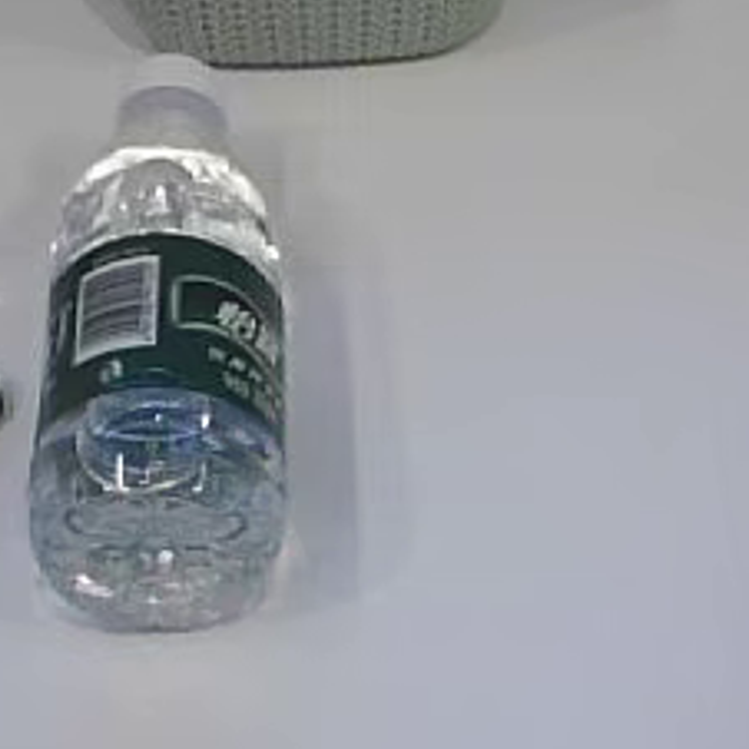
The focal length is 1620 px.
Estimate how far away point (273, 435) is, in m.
0.390
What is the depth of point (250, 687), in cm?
39.4
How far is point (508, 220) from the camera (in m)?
0.500
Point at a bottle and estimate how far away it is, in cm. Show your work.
Location: (157, 472)
Opposite edges: (48, 343), (283, 343)
Size in the image = 283 - 48 = 235 px
Actual size ≈ 5.7 cm
Depth = focal length · actual size / size in the image = 1620 · 5.7 / 235 = 39.3 cm
